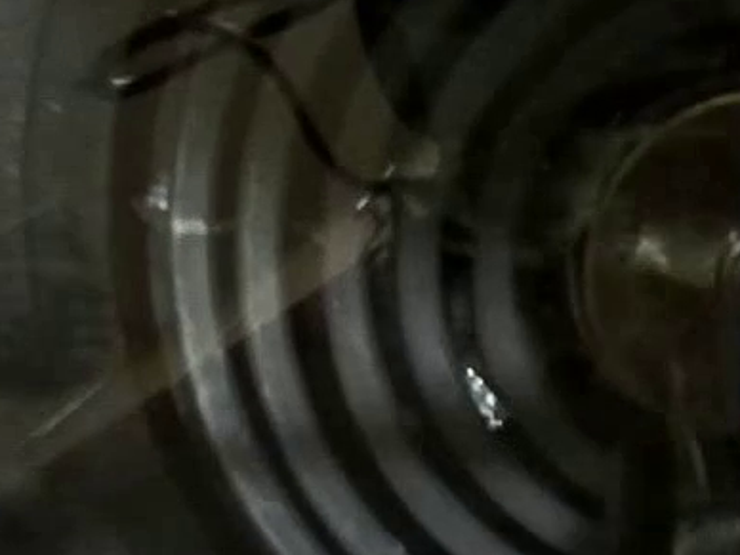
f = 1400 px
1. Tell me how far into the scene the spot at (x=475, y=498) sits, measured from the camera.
24.1 cm
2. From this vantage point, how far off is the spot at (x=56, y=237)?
23.5 cm
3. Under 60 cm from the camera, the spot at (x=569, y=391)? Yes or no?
yes
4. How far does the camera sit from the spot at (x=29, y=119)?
23.1 cm
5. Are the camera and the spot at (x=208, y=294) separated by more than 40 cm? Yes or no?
no
